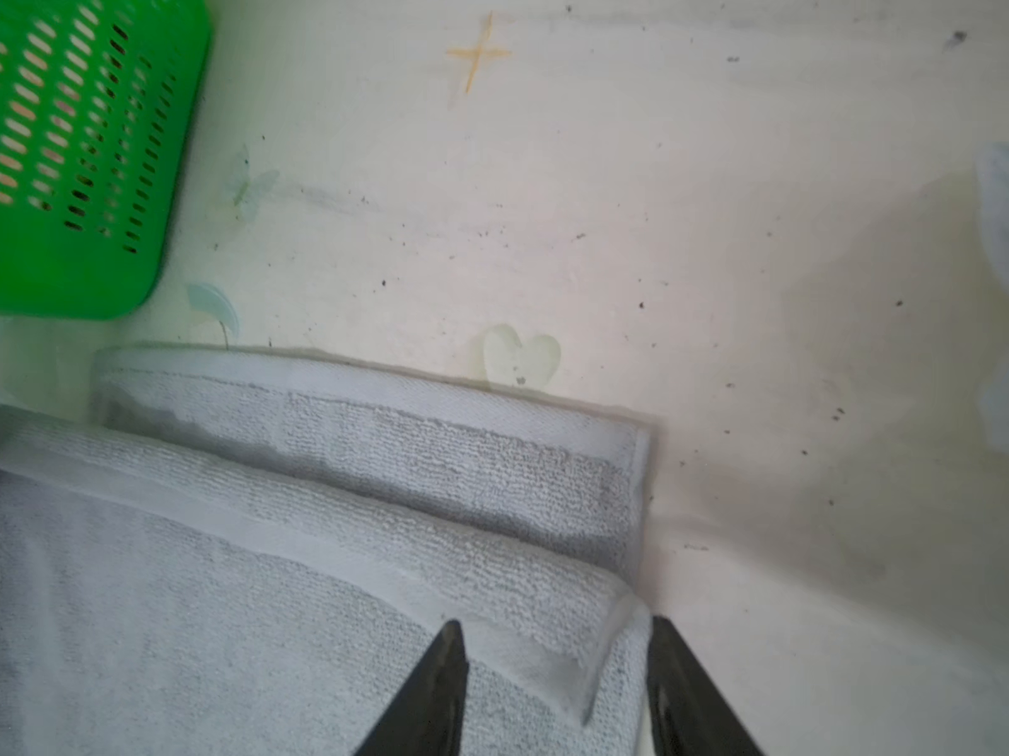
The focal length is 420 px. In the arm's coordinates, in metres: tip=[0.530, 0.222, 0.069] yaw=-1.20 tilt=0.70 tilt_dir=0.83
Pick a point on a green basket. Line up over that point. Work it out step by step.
Green basket: pixel (82, 74)
Where the gripper would land: (591, 599)
Error right in the picture ≈ -0.231 m
Error up in the picture ≈ 0.207 m
Picture right, in the arm's axes = (cos(yaw), sin(yaw)) = (cos(-1.20), sin(-1.20)) = (0.362, -0.932)
Picture up, in the arm's axes = (-sin(yaw), cos(yaw)) = (0.932, 0.362)
Move = error right · picture right + error up · picture up = -0.231 · (0.362, -0.932) + 0.207 · (0.932, 0.362) = (0.109, 0.290) m
Target = tip + move = (0.530, 0.222) + (0.109, 0.290) = (0.639, 0.512) m
Length of the move = √(0.109² + 0.290²) = 0.310 m
Lined up to begin with (within 0.02 m)? 0.310 ≥ 0.02, so no
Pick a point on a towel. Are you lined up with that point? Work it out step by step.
Towel: pixel (528, 470)
Where the gripper would land: (591, 599)
Error right in the picture ≈ -0.028 m
Error up in the picture ≈ 0.035 m
Picture right, in the arm's axes = (cos(yaw), sin(yaw)) = (cos(-1.20), sin(-1.20)) = (0.362, -0.932)
Picture up, in the arm's axes = (-sin(yaw), cos(yaw)) = (0.932, 0.362)
Move = error right · picture right + error up · picture up = -0.028 · (0.362, -0.932) + 0.035 · (0.932, 0.362) = (0.022, 0.039) m
Target = tip + move = (0.530, 0.222) + (0.022, 0.039) = (0.552, 0.261) m
Length of the move = √(0.022² + 0.039²) = 0.045 m
Lined up (within 0.02 m)? 0.045 ≥ 0.02, so no
